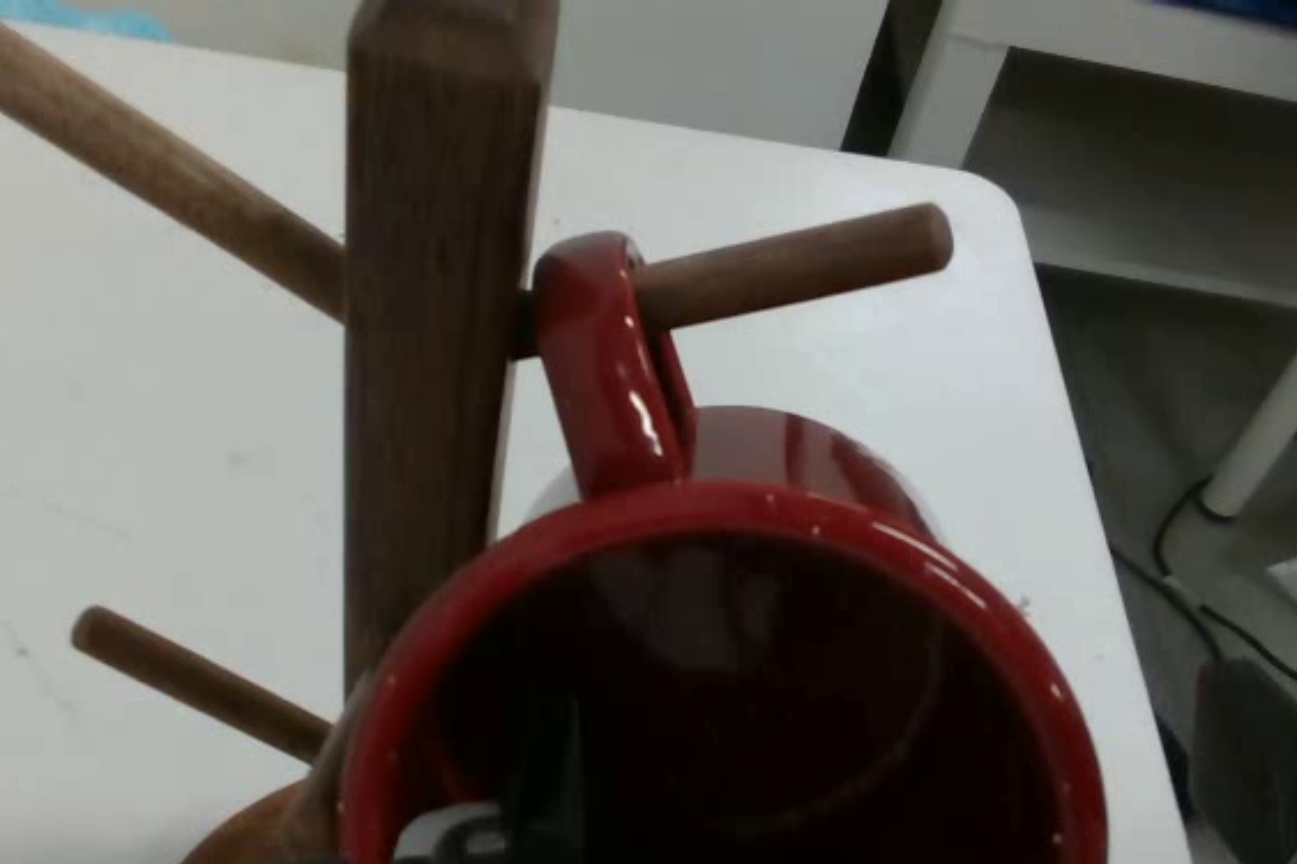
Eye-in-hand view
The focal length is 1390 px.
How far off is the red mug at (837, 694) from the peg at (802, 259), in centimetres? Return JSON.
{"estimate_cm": 9.3}
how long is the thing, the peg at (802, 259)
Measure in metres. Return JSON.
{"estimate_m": 0.041}
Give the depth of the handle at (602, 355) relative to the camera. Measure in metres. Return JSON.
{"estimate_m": 0.180}
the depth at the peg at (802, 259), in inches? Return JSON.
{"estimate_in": 7.1}
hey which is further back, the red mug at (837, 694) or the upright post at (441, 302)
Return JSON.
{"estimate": "red mug"}
